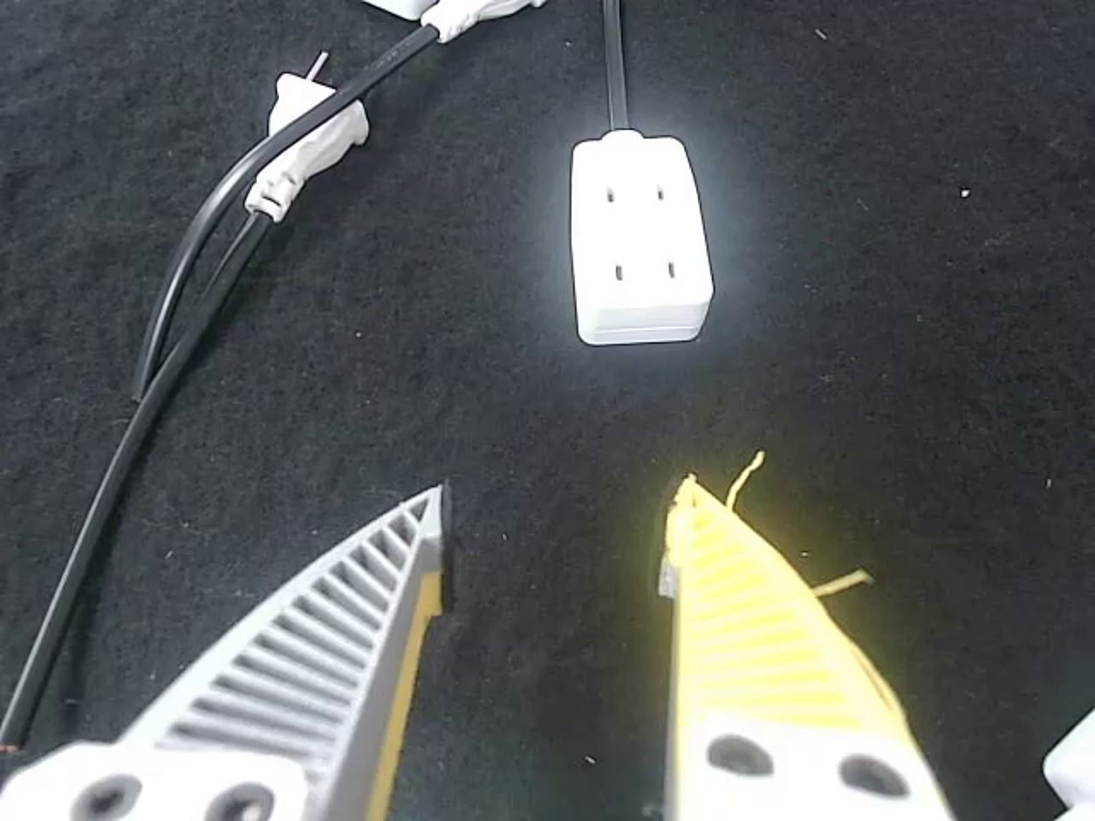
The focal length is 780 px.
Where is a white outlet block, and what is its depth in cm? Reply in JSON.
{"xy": [642, 240], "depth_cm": 17.6}
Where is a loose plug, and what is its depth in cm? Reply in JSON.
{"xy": [331, 141], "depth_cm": 19.9}
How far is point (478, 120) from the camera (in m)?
0.219
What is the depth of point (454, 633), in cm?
16.3
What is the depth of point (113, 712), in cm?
15.8
